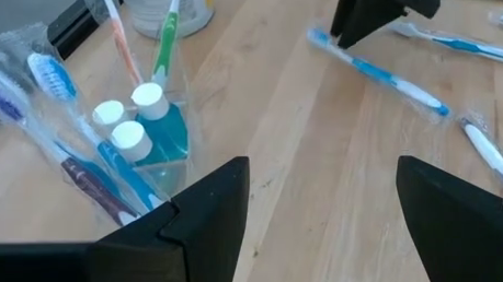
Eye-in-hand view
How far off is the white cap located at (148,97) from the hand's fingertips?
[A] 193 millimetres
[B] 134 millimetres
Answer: A
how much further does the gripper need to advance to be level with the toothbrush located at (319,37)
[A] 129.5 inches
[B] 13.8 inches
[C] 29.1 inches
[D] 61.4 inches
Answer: B
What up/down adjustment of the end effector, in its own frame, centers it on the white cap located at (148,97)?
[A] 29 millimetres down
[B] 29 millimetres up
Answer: A
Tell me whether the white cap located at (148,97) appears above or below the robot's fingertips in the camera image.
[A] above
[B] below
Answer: A
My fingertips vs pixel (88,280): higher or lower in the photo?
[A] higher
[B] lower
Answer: A
